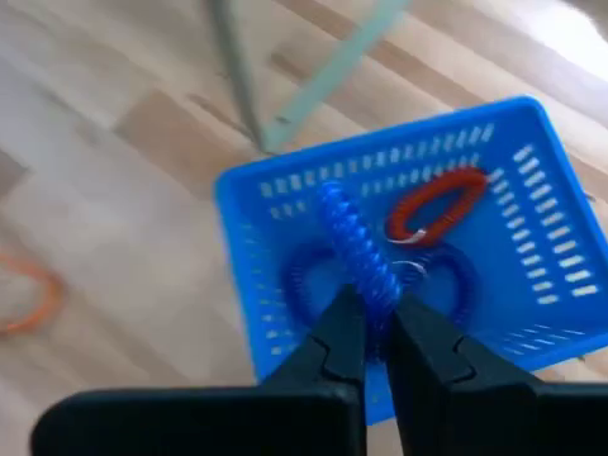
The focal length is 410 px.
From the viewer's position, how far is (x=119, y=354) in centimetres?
21.9

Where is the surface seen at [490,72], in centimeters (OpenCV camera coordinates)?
(12.0, -9.9, 25.1)

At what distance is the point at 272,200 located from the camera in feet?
0.65

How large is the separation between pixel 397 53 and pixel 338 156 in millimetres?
118

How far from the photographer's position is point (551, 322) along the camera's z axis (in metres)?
0.19

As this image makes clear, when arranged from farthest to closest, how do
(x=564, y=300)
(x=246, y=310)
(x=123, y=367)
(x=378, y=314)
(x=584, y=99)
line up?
(x=584, y=99) → (x=123, y=367) → (x=564, y=300) → (x=246, y=310) → (x=378, y=314)

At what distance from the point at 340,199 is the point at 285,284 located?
12.0cm

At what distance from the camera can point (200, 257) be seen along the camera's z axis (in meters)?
0.23

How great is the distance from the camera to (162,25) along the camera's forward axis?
0.901ft

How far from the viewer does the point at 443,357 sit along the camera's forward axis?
0.211 ft

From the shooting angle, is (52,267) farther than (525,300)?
Yes

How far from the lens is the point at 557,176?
0.17 m

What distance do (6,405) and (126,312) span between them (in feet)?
0.23

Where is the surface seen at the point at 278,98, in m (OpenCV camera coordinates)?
(-0.015, -0.080, 0.255)

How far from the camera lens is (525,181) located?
0.20 m

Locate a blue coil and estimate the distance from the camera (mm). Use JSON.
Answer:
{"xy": [357, 255], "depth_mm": 97}

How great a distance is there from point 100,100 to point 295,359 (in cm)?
25.1

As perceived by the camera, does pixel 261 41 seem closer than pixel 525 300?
No
